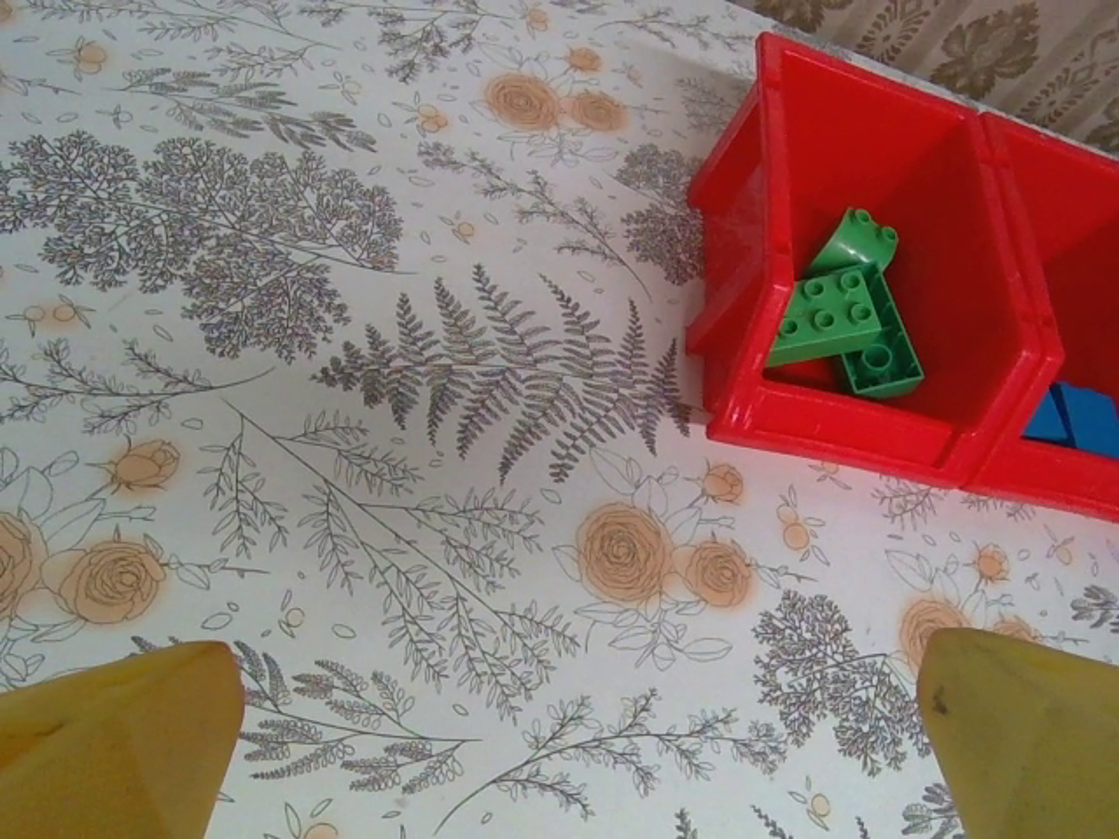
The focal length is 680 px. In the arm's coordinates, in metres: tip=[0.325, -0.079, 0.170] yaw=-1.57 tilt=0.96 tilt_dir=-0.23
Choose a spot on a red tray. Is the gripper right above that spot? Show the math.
Red tray: at (743, 229)
Where the gripper would land: (436, 729)
Offset right in the image ≈ 0.117 m
Offset up in the image ≈ 0.203 m
Image right, in the arm's axes = (cos(yaw), sin(yaw)) = (cos(-1.57), sin(-1.57)) = (0.001, -1.000)
Image up, in the arm's axes = (-sin(yaw), cos(yaw)) = (1.000, 0.001)
Move = offset right × image right + offset up × image up = 0.117 × (0.001, -1.000) + 0.203 × (1.000, 0.001) = (0.203, -0.117) m
Goal = tip + move = (0.325, -0.079) + (0.203, -0.117) = (0.528, -0.196) m
Length of the move = √(0.203² + (-0.117)²) = 0.234 m
Lined up (within 0.02 m)? 0.234 ≥ 0.02, so no
